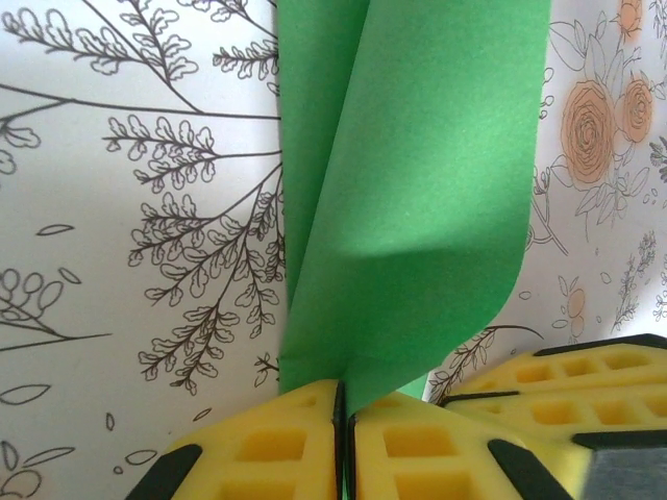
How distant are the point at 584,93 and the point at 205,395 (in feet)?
0.530

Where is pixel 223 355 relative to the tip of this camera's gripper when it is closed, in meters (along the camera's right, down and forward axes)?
(-0.025, -0.013, -0.010)

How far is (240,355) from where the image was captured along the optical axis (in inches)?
3.38

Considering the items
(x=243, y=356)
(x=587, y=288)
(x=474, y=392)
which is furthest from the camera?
(x=587, y=288)

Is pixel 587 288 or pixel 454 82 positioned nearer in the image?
pixel 454 82

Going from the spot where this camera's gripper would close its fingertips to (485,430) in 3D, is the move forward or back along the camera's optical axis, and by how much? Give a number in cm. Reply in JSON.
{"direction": "back", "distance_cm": 2.8}

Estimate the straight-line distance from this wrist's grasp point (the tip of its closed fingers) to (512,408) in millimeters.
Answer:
44

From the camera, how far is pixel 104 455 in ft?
0.241

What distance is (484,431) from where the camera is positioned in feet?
0.216

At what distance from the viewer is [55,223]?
6.6cm

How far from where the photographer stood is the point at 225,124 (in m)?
0.080

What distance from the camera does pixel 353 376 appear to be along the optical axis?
0.085 m

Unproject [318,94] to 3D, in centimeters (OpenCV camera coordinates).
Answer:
(-0.4, -3.3, 8.6)

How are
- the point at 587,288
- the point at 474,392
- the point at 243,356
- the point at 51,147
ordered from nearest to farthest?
the point at 51,147 < the point at 243,356 < the point at 474,392 < the point at 587,288

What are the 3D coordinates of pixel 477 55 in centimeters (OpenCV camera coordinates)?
(2.3, -3.1, 6.5)

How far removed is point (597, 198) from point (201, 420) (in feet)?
0.535

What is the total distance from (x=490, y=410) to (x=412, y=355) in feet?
0.135

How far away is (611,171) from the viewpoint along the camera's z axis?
0.165 meters

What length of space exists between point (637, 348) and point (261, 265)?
4.26 inches

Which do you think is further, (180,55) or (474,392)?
(474,392)

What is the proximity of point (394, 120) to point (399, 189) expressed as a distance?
12 mm

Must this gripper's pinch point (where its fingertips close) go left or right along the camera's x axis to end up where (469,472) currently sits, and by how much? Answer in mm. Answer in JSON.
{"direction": "right", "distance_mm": 17}

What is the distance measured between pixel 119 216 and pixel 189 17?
0.128 feet

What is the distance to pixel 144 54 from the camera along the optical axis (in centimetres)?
7.1

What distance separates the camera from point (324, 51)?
86 millimetres

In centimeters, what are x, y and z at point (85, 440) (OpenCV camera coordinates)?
(-4.5, 3.4, 7.2)
